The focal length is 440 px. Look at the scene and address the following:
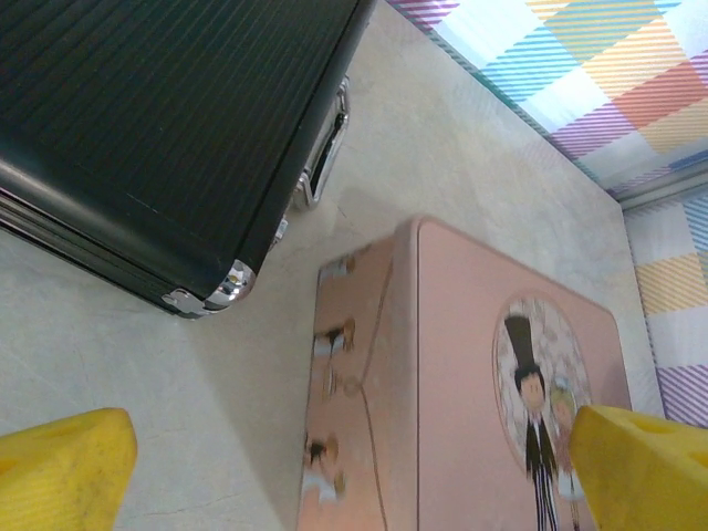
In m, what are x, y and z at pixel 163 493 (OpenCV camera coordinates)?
(-0.082, 0.101, 0.192)

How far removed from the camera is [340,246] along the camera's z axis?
0.300m

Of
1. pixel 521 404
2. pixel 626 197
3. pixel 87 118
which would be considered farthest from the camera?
pixel 626 197

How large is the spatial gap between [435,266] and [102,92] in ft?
0.531

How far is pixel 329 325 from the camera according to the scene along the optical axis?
25.6cm

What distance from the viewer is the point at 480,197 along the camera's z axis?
442mm

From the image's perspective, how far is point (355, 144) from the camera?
0.341 meters

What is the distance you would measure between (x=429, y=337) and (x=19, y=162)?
6.78 inches

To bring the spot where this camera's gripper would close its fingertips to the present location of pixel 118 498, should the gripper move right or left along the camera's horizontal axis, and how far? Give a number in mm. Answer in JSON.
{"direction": "left", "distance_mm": 48}

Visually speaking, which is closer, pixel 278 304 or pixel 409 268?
pixel 409 268

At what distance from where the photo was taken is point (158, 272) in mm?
166

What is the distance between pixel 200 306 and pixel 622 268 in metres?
0.684

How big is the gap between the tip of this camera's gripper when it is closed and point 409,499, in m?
0.102

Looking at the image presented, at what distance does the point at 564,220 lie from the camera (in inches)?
22.28

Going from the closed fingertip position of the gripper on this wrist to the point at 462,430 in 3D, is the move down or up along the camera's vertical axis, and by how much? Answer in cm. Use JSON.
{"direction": "down", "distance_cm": 4.1}

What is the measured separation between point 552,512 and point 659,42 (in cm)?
53.7

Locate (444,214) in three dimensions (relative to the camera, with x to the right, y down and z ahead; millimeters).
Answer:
(87, -48, 392)

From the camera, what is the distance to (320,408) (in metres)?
0.241

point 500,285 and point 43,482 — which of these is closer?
point 43,482

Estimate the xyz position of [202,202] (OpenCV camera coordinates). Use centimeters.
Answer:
(-5.6, -2.5, 16.9)

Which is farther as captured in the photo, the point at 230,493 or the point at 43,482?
the point at 230,493

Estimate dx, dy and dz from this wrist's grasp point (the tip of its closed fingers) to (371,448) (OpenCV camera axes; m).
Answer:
(0.010, 0.049, 0.107)

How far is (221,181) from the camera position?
0.583 ft

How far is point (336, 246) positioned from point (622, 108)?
1.732 feet

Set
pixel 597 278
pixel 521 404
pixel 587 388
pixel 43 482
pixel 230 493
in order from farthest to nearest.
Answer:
pixel 597 278
pixel 587 388
pixel 521 404
pixel 230 493
pixel 43 482

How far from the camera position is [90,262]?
6.95 inches

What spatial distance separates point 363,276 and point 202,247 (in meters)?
0.102
